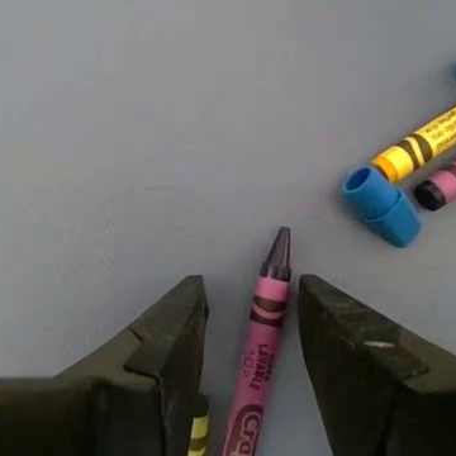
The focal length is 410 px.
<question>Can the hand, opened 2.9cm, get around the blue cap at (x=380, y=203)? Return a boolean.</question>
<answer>True</answer>
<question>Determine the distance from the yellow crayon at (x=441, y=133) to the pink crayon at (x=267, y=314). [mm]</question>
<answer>65mm</answer>
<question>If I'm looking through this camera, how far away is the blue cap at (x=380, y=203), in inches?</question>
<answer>4.0in</answer>
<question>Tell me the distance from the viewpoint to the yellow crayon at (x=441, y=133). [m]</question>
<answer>0.107m</answer>
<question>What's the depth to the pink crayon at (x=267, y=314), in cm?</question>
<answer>10.2cm</answer>
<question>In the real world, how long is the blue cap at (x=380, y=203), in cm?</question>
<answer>2.4cm</answer>
